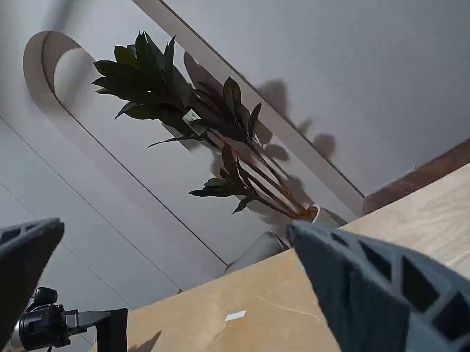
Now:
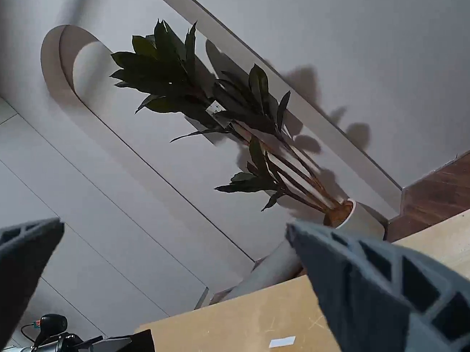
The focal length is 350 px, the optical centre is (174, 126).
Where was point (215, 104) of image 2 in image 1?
[191, 112]
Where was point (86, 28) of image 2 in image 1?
[69, 35]
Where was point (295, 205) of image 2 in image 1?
[264, 209]
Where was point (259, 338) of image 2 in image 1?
[218, 314]
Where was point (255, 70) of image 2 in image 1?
[229, 82]
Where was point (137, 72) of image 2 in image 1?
[117, 80]
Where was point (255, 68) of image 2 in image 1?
[229, 80]
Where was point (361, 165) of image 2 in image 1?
[325, 173]
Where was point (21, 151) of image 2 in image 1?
[0, 153]
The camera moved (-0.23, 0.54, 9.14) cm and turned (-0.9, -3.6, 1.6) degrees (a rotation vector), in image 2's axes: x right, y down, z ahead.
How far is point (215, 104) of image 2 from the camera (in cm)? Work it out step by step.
Match in image 1: (191, 112)
Lens distortion: small
Corrected for the turn = (191, 112) rotated by (0.9, 3.6, -1.6) degrees = (213, 106)
Disparity in x = 213 − 215 = -2 px, too small to triangulate
Depth by eye ≈ 168.2 cm
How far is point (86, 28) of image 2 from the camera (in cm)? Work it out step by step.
Match in image 1: (69, 35)
Lens distortion: small
Corrected for the turn = (69, 35) rotated by (0.9, 3.6, -1.6) degrees = (90, 33)
Disparity in y = 33 − 28 = 5 px, too small to triangulate
Depth by eye ≈ 206.5 cm
